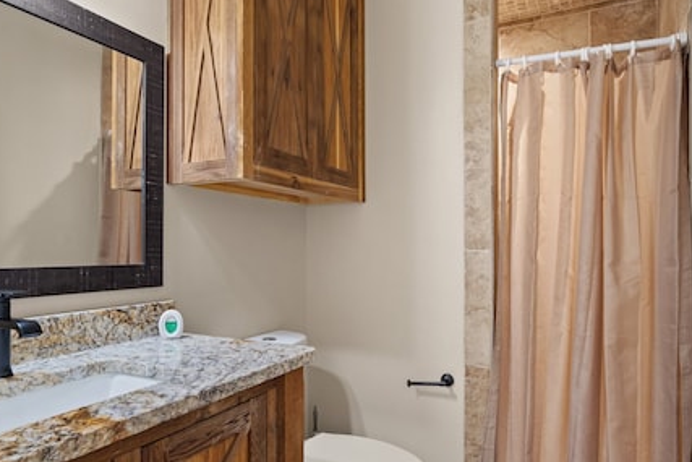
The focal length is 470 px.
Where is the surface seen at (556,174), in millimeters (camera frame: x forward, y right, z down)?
(1834, 812, -217)

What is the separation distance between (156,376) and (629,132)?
173 centimetres

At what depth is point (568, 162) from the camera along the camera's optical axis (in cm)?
179

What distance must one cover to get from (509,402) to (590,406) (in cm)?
29

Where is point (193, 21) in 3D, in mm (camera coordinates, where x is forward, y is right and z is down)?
(1528, -493, -674)

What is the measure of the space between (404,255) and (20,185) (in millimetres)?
1432

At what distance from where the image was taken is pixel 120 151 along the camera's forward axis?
4.64ft

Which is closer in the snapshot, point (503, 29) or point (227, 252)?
point (227, 252)

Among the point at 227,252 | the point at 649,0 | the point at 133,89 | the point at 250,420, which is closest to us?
the point at 250,420

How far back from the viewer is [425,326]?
80.2 inches

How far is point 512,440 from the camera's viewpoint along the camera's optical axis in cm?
183

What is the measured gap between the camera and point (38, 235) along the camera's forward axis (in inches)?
47.5

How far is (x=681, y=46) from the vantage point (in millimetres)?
1679

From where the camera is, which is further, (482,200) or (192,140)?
(482,200)

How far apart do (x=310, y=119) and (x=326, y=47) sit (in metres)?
0.34

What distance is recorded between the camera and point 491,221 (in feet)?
6.23

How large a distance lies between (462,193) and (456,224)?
0.43 feet

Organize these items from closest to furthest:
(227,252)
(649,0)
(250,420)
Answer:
(250,420)
(227,252)
(649,0)

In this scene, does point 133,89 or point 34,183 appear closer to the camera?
point 34,183

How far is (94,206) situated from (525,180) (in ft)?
5.00

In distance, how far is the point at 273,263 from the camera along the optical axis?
2.08 m

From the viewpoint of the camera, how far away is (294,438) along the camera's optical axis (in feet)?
3.80

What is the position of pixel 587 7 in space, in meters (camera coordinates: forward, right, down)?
(2.86, 1.44, -1.33)
